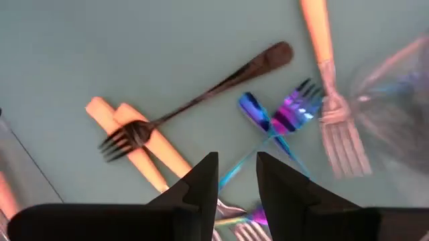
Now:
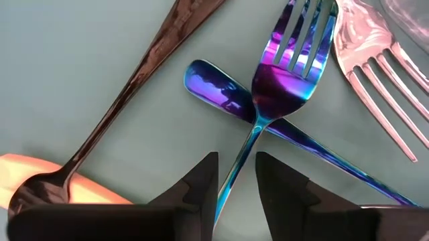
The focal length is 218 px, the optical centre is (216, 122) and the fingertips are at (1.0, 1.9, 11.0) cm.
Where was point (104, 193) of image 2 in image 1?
[169, 147]
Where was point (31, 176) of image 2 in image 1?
[133, 120]
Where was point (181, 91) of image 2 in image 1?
[233, 106]
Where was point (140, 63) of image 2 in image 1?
[217, 85]
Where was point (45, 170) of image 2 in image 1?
[141, 119]
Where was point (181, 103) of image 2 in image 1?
[230, 112]
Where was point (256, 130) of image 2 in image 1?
[266, 137]
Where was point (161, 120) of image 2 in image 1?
[216, 118]
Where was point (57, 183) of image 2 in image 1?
[146, 129]
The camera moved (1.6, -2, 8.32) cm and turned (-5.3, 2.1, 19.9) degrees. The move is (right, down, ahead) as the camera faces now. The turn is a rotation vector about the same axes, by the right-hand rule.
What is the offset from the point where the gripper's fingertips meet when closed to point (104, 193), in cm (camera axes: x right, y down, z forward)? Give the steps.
In image 1: (169, 147)
Lens distortion: small
Corrected for the turn = (169, 147) rotated by (5.3, -2.1, -19.9) degrees = (169, 143)
Disparity in x = 169 - 104 = 65 px
Pixels from centre = 169 - 216 = -47 px
Depth = (focal length × move right - pixels from centre × move ahead) / disparity = (218 × 1.6 - (-47) × 8.32) / 65 = (348.8 - (-391.04)) / 65 = 739.84 / 65 = 11.4 cm
Right of the camera = (x - centre x) × depth / focal length = (104 - 216) × 11.4 / 218 = -5.9 cm
Down from the camera = (y - centre y) × depth / focal length = (193 - 122) × 11.4 / 218 = 3.7 cm
Offset = (right, down, depth) - fingertips = (-5.9, 3.7, 11.4) - (1.0, 1.9, 11.0) = (-6.9, 1.8, 0.4) cm
Between the fingers? no
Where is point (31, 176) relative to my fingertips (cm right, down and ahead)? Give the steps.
In image 1: (133, 120)
Lens distortion: small
Corrected for the turn = (133, 120) rotated by (5.3, -2.1, -19.9) degrees = (125, 130)
Disparity in x = 125 - 31 = 94 px
Pixels from centre = 125 - 216 = -91 px
Depth = (focal length × move right - pixels from centre × move ahead) / disparity = (218 × 1.6 - (-91) × 8.32) / 94 = (348.8 - (-757.12)) / 94 = 1105.92 / 94 = 11.8 cm
Right of the camera ≈ -10.2 cm
Down from the camera ≈ 3.0 cm
Offset = (right, down, depth) - fingertips = (-10.2, 3.0, 11.8) - (1.0, 1.9, 11.0) = (-11.2, 1.1, 0.8) cm
Between the fingers? no
